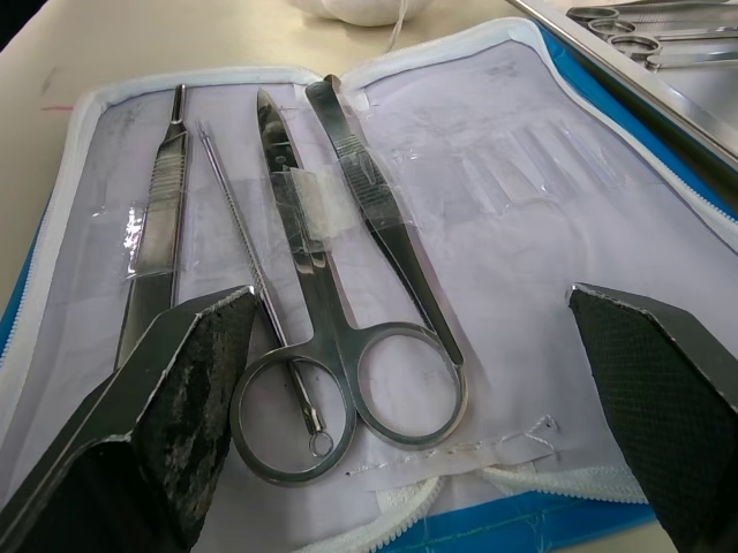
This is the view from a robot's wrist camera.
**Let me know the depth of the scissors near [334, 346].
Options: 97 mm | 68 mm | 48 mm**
97 mm

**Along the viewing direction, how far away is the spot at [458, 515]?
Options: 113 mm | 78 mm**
78 mm

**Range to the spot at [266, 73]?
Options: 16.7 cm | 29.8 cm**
16.7 cm

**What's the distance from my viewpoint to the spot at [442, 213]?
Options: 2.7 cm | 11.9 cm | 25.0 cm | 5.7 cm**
11.9 cm

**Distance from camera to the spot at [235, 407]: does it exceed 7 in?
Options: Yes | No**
No

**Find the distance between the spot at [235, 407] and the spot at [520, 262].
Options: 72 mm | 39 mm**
72 mm

